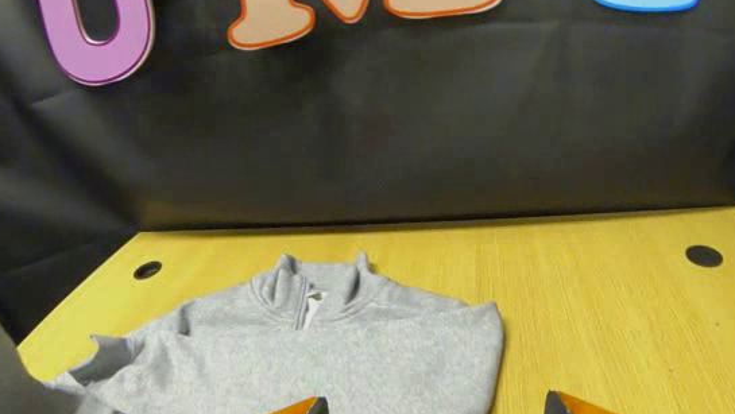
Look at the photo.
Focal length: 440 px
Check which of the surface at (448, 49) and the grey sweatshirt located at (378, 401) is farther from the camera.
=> The surface at (448, 49).
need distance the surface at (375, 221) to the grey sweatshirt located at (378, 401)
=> About 38.2 cm.
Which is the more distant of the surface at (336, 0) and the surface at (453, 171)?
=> The surface at (453, 171).
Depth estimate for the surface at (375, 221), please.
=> About 67.8 cm.
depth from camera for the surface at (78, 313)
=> About 58.5 cm.
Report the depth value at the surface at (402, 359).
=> About 38.1 cm.
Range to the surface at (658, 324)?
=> About 36.3 cm.
